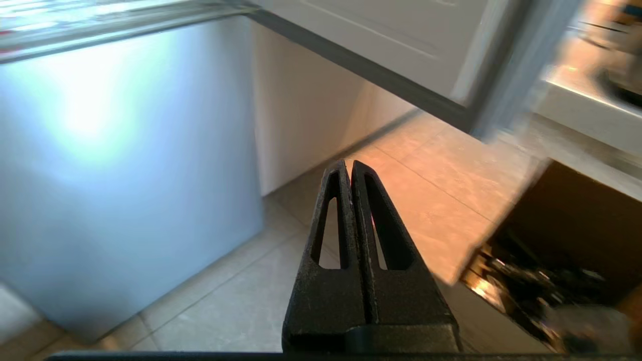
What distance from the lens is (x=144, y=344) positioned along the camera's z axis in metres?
0.938

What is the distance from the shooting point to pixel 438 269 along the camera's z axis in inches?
45.27

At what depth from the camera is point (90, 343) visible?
36.22 inches

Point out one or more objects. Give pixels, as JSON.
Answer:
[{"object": "tiled floor", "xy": [431, 200]}]
